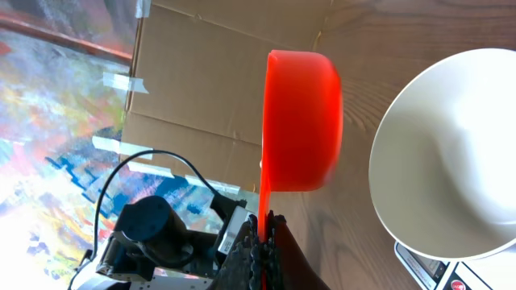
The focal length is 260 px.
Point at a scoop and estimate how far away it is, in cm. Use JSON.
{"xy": [301, 136], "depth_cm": 8.6}
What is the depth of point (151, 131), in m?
1.01
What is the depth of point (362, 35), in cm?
60.8
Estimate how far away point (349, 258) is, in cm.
44.8
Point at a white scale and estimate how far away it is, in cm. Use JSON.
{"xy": [488, 273], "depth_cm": 22.5}
